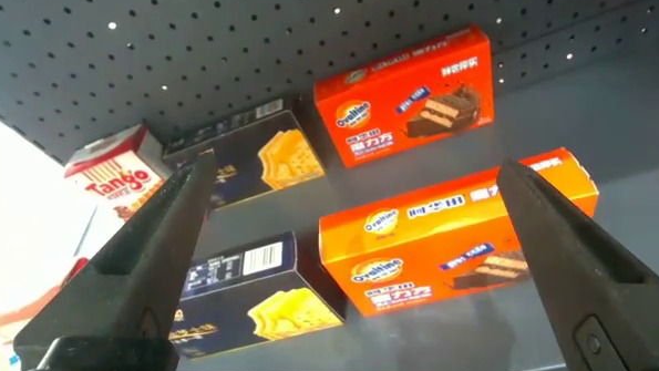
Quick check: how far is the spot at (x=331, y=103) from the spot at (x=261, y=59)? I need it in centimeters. roughly 8.7 centimeters
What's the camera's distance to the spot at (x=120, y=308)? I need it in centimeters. Roughly 7.0 centimeters from the viewpoint.
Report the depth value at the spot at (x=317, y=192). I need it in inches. I'd estimate 17.2 inches.
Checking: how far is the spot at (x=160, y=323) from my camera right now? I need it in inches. It's roughly 3.4 inches from the lens.
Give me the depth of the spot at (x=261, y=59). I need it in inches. The camera is 15.0 inches from the spot at (x=261, y=59).
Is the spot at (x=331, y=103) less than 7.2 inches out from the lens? no
